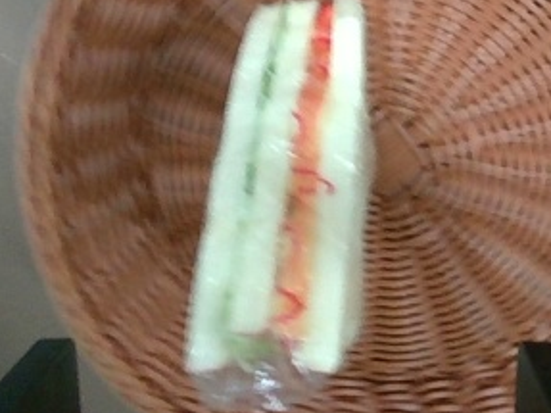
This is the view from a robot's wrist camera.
**Question:** What's the distance to the sandwich from the camera position? Tell me briefly.
**Answer:** It's roughly 255 mm from the lens.

**Question:** The sandwich less wide than 30 mm?
**Answer:** no

**Question:** Let me know the length of the sandwich. Tell me briefly.
**Answer:** Probably 155 mm.

